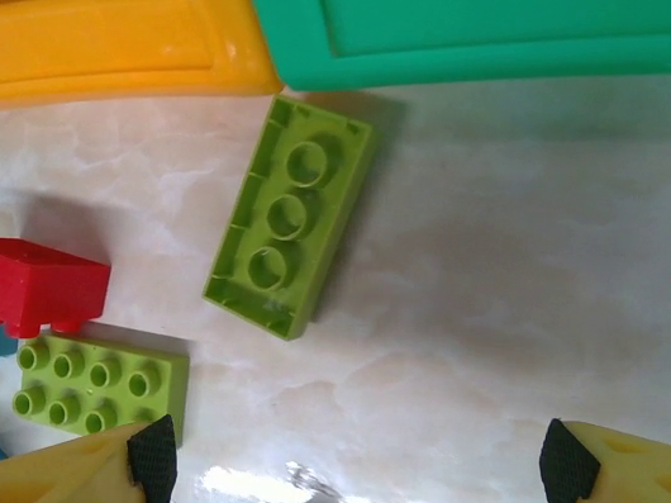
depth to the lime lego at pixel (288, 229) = 14.5 centimetres
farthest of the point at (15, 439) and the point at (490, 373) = the point at (15, 439)
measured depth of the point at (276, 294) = 14.8 centimetres
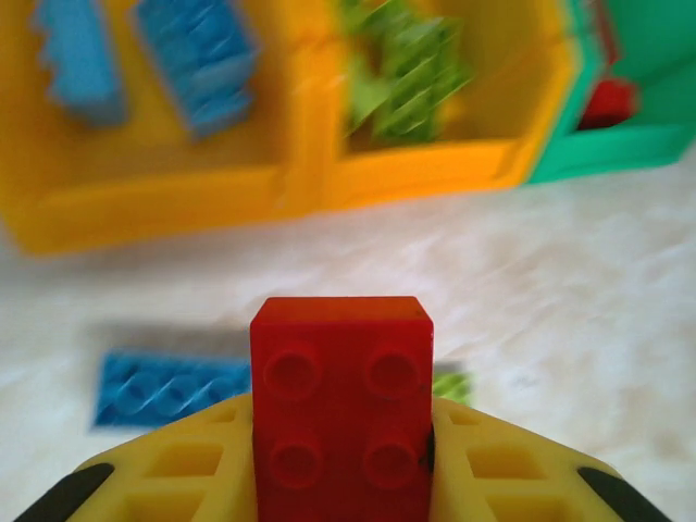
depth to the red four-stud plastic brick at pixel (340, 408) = 7.4 centimetres
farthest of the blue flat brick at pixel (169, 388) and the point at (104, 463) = the blue flat brick at pixel (169, 388)
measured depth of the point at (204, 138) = 21.7 centimetres
